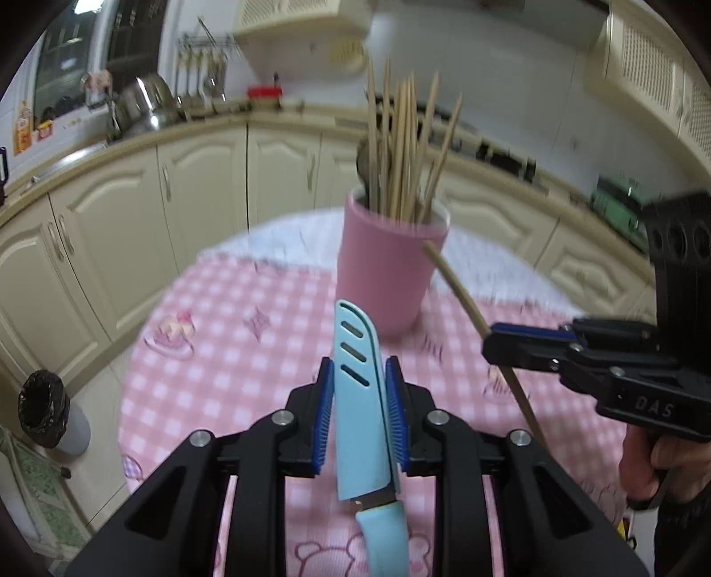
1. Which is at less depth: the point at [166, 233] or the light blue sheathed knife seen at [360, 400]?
The light blue sheathed knife seen at [360, 400].
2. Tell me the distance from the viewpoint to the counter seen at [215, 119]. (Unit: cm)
79.0 cm.
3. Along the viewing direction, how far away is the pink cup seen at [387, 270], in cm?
19.3 cm.
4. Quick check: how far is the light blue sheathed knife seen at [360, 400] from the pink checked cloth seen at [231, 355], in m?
0.137 m.
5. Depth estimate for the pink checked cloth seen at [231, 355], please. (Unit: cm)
20.1 cm.
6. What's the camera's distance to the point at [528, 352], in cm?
10.9 cm.
